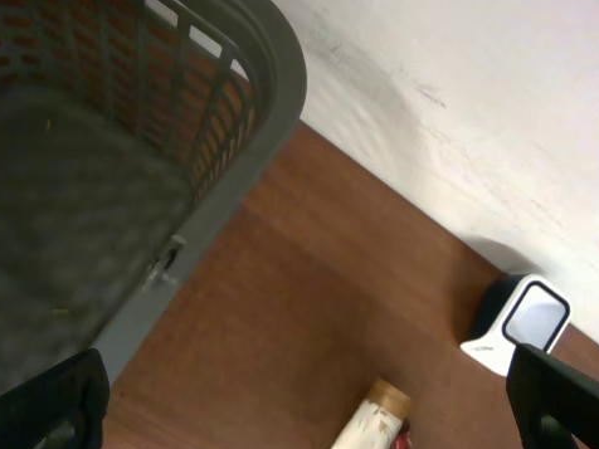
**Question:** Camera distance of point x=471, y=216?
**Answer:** 551 mm

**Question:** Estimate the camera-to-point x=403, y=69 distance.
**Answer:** 421 mm

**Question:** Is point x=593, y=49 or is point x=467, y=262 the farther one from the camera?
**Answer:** point x=467, y=262

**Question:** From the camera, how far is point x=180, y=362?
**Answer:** 446 mm

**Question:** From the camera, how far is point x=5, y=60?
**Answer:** 399 mm

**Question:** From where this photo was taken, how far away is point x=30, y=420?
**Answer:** 72 mm

